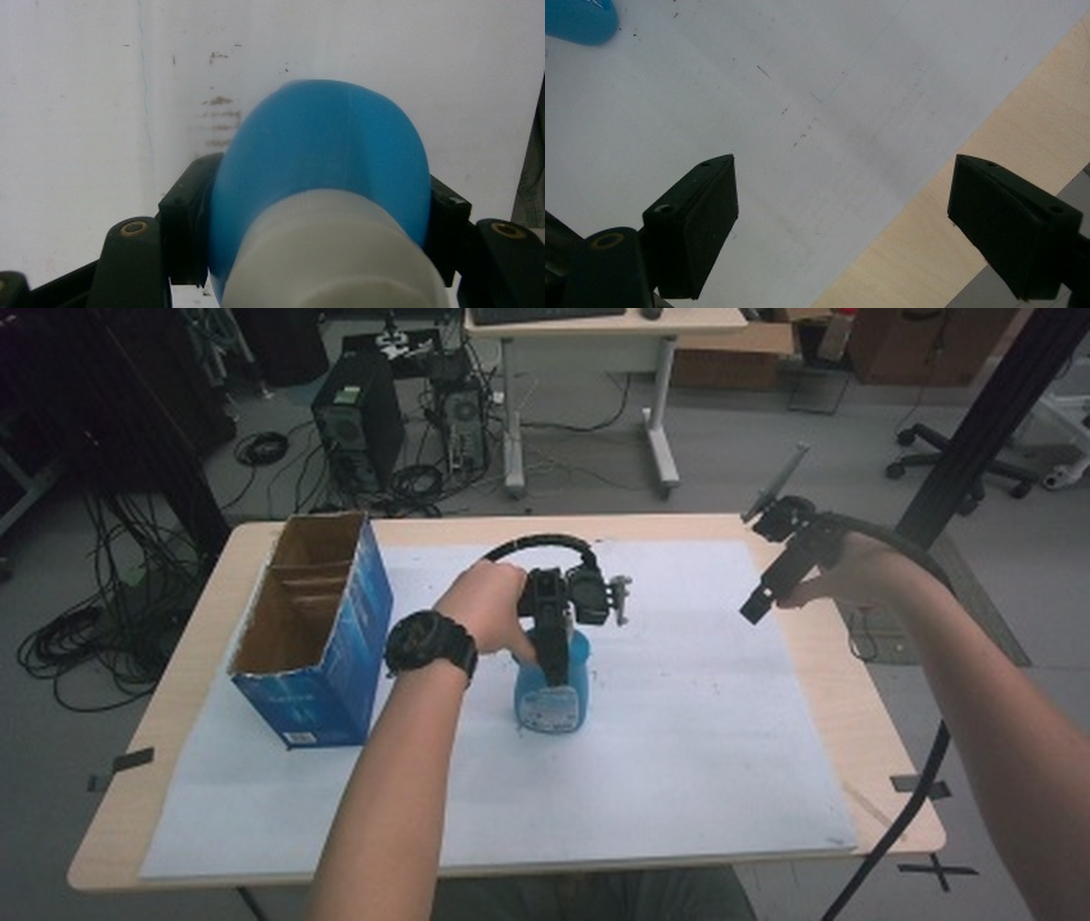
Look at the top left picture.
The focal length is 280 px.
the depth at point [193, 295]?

26.5 centimeters.

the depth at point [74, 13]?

21.4 centimeters.

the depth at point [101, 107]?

23.0 centimeters.

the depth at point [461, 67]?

20.5 centimeters.

